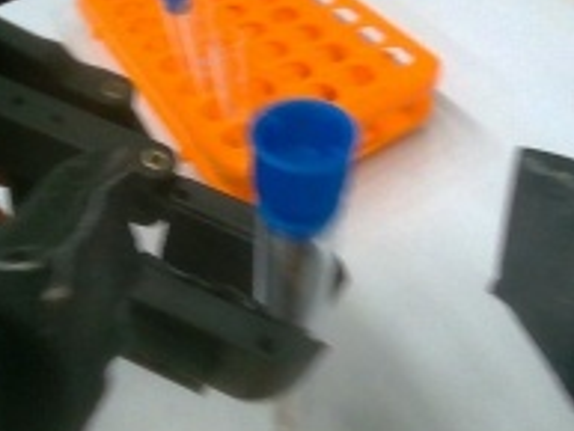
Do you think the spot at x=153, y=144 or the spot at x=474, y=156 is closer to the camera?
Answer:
spot at x=153, y=144
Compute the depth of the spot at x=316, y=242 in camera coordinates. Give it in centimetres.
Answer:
11.1
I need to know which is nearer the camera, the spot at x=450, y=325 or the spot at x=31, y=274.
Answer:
spot at x=31, y=274
